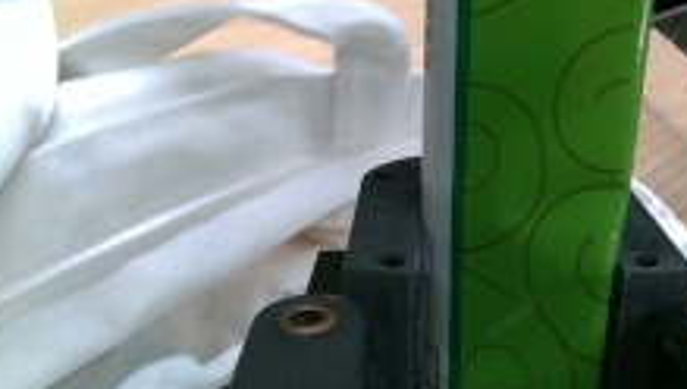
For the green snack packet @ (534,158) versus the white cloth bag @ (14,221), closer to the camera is the green snack packet.
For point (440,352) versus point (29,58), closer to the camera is point (440,352).
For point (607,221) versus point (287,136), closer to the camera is point (607,221).
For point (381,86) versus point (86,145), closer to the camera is point (86,145).
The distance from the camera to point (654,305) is eight centimetres.
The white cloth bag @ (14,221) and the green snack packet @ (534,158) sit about fourteen centimetres from each other.
